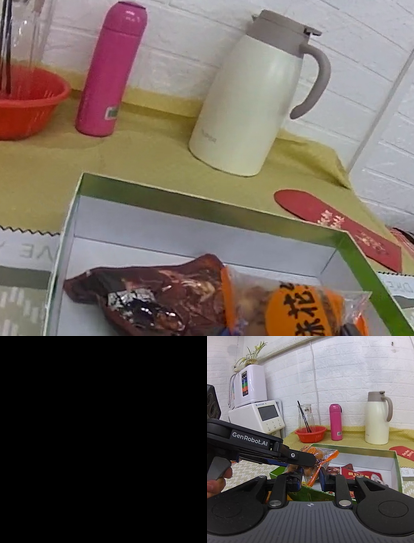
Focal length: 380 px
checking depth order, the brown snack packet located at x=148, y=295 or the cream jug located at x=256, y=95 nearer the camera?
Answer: the brown snack packet
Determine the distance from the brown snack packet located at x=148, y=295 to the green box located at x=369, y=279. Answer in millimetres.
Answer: 207 mm
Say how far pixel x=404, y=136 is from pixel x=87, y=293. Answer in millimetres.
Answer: 766 mm
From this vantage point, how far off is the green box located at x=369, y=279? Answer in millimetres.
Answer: 328 mm
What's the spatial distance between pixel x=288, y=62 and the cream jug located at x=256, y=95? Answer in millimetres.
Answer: 69 mm
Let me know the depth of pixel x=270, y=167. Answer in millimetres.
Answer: 680 mm
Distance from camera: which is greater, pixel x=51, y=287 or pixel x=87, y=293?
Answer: pixel x=87, y=293
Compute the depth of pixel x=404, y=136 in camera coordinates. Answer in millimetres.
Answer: 787 mm
